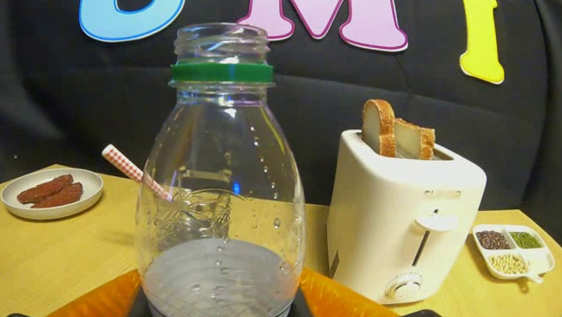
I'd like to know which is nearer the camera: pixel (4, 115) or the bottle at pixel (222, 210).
Should be the bottle at pixel (222, 210).

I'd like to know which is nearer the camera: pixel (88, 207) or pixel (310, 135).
Should be pixel (88, 207).

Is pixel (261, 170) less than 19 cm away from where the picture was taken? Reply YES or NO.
YES.

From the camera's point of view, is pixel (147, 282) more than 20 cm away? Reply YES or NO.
NO.

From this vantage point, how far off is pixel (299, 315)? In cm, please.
About 9.6 cm from the camera.

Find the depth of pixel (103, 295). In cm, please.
I'd estimate 9.0 cm.

